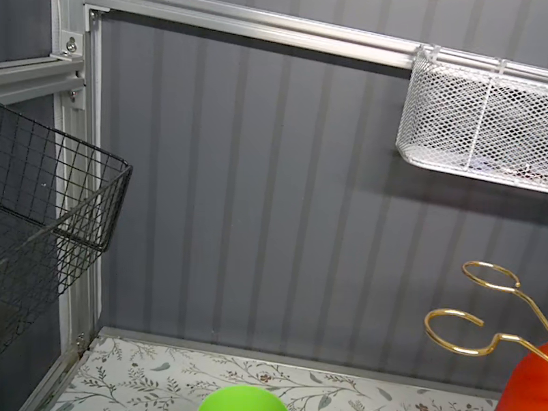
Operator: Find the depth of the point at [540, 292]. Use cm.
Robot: ~67.8 centimeters
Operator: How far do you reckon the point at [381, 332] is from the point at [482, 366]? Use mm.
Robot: ~179 millimeters
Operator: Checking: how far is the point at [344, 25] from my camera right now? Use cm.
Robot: ~58.8 centimeters
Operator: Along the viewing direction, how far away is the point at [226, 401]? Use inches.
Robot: ~16.8 inches
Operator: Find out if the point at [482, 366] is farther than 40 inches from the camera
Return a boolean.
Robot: False
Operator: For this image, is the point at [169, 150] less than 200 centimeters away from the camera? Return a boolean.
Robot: True
